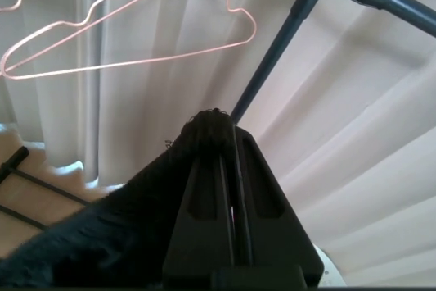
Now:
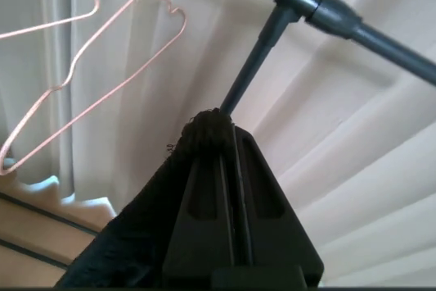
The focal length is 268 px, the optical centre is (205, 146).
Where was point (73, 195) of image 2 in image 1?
[96, 180]
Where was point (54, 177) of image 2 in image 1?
[79, 162]
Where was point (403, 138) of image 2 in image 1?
[434, 123]
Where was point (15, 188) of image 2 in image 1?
[44, 171]
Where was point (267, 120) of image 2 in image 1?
[292, 104]
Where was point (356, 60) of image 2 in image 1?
[386, 41]
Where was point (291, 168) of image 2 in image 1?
[314, 155]
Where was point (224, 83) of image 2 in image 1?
[249, 67]
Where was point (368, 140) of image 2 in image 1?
[396, 125]
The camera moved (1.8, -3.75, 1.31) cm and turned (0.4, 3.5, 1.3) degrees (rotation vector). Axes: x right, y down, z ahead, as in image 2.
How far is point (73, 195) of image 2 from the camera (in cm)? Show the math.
Same point in image 1: (96, 180)
Lens distortion: small
Corrected for the turn = (96, 180) rotated by (-0.4, -3.5, -1.3) degrees = (77, 186)
Shift in y = 186 - 195 = -9 px, too small to triangulate
Depth ~ 116.3 cm
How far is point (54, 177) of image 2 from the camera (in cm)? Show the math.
Same point in image 1: (79, 162)
Lens distortion: small
Corrected for the turn = (79, 162) rotated by (-0.4, -3.5, -1.3) degrees = (59, 168)
Shift in y = 168 - 177 = -9 px, too small to triangulate
Depth ~ 116.3 cm
